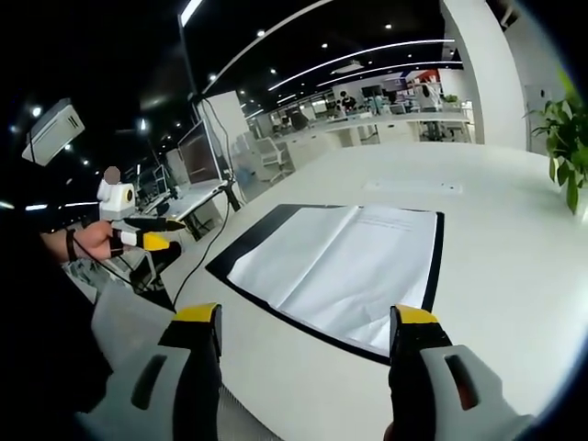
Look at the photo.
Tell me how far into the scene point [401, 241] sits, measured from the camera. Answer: 30.4 cm
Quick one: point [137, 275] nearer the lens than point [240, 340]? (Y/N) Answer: N
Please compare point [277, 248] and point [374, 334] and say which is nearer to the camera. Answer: Point [374, 334]
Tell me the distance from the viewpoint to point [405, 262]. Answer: 26.1 cm
